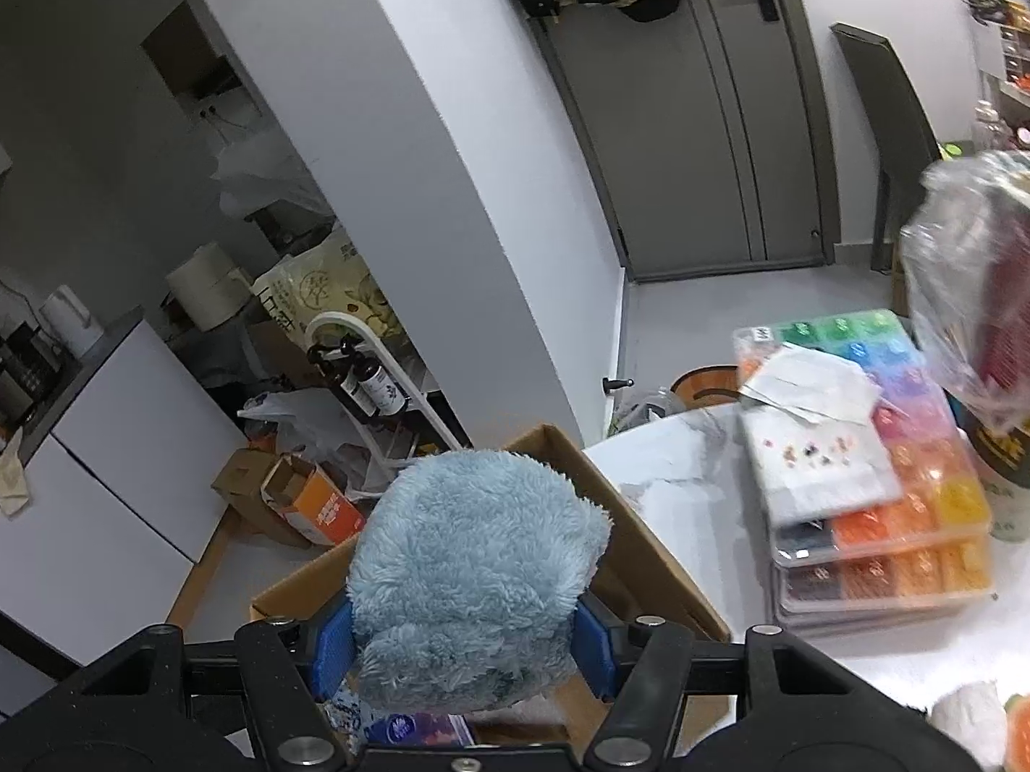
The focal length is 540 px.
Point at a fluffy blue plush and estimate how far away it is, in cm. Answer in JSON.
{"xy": [477, 554], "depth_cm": 12.3}
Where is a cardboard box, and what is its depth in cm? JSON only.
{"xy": [296, 485], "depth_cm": 131.9}
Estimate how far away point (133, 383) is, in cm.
139.1
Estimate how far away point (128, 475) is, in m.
1.372
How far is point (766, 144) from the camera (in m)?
1.218
